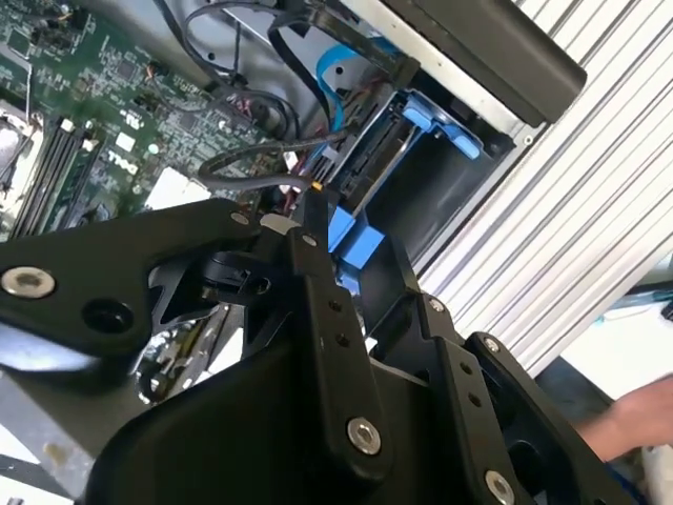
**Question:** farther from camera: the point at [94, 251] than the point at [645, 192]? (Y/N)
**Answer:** N

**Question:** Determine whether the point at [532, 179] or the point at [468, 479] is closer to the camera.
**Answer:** point at [468, 479]

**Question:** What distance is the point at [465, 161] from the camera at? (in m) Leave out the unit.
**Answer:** 0.268

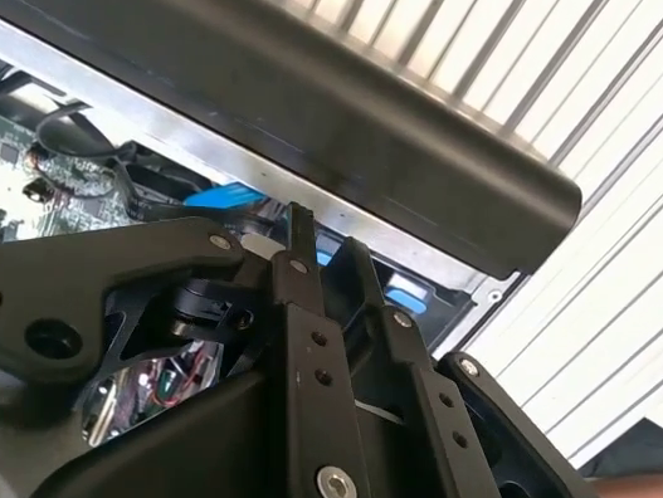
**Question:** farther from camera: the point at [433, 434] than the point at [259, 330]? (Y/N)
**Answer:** N

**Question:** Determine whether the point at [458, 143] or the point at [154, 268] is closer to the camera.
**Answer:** point at [154, 268]

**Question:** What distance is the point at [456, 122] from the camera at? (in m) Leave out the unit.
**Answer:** 0.158

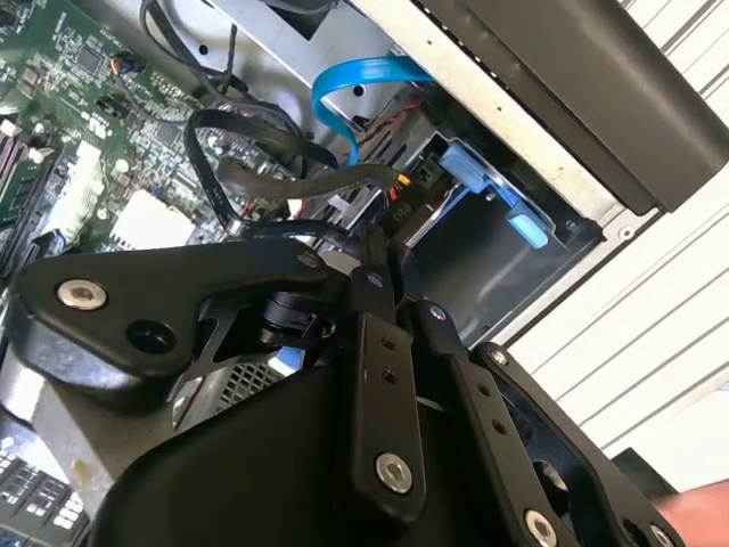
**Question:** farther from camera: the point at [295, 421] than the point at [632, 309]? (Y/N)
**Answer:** N

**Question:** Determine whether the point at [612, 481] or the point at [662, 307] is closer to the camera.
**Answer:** point at [612, 481]

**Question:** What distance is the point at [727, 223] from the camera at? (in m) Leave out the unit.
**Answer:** 0.312

